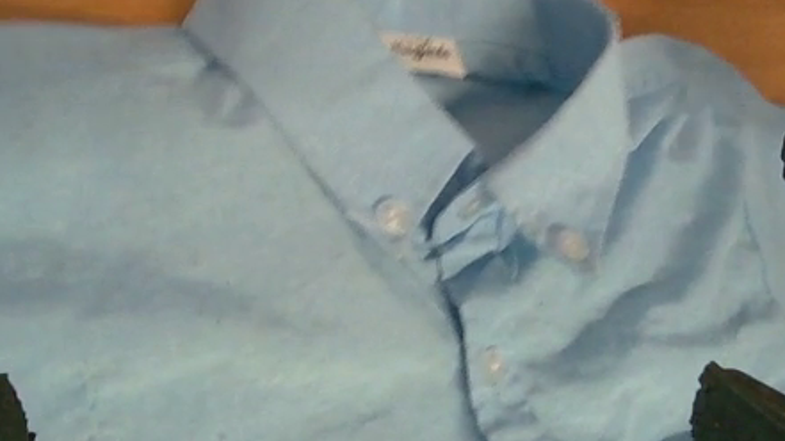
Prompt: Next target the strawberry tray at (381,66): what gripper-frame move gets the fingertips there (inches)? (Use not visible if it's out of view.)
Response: not visible

